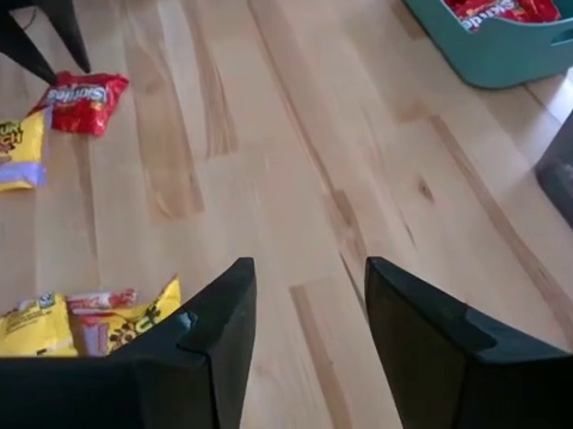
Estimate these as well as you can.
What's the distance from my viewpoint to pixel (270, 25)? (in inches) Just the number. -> 16.1
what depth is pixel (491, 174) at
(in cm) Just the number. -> 31.5
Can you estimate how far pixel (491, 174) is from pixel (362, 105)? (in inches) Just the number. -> 4.9
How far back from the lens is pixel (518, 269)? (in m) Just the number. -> 0.278
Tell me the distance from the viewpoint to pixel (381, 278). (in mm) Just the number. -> 92
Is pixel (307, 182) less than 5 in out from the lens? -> no
